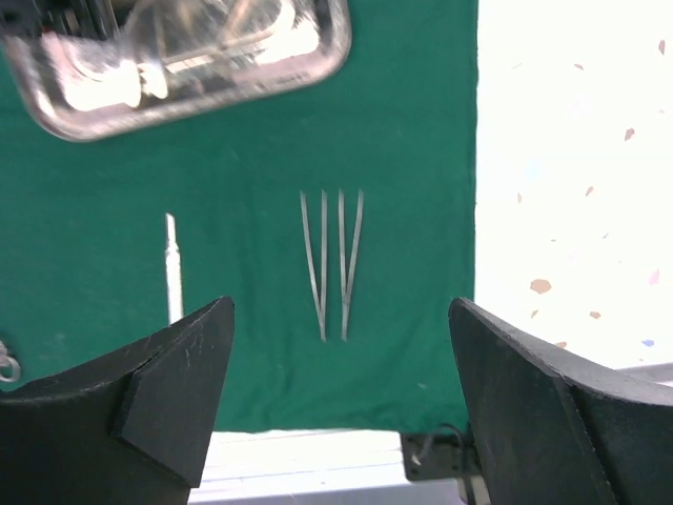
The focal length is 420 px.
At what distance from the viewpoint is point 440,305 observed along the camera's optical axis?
357mm

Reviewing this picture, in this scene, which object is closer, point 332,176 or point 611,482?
point 611,482

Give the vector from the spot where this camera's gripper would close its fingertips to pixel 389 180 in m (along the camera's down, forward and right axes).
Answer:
(-0.080, 0.175, 0.036)

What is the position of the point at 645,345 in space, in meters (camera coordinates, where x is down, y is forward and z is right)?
(0.077, 0.363, 0.267)

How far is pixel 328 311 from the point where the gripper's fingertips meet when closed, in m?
0.216

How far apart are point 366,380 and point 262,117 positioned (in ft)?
0.803

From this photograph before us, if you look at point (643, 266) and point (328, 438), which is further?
point (328, 438)

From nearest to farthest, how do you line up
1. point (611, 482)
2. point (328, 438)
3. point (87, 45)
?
point (611, 482), point (87, 45), point (328, 438)

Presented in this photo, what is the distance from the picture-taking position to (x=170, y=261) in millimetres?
355

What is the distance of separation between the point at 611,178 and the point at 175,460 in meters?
0.350

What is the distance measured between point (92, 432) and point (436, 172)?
0.967 feet

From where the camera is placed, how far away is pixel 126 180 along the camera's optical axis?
1.095ft

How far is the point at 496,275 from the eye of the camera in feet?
1.142

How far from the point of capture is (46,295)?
0.370 meters

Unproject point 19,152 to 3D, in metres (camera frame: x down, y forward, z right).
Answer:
(-0.086, 0.328, -0.262)

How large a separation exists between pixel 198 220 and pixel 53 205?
12.4 cm

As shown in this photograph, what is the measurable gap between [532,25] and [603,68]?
0.061 m

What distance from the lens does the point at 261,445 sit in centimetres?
41.4

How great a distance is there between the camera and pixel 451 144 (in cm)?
31.4

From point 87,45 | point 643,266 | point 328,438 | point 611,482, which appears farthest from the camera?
point 328,438

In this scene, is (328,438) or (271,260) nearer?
(271,260)

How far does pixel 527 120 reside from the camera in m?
0.308

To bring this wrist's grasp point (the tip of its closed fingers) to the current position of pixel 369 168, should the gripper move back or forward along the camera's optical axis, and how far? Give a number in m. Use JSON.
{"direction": "forward", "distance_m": 0.173}

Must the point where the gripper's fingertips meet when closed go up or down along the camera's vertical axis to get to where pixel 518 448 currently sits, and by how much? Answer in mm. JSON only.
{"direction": "down", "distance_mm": 25}

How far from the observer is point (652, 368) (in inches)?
14.56

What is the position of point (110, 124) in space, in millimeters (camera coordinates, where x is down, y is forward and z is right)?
(-104, 318, -182)

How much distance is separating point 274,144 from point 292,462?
0.311 meters
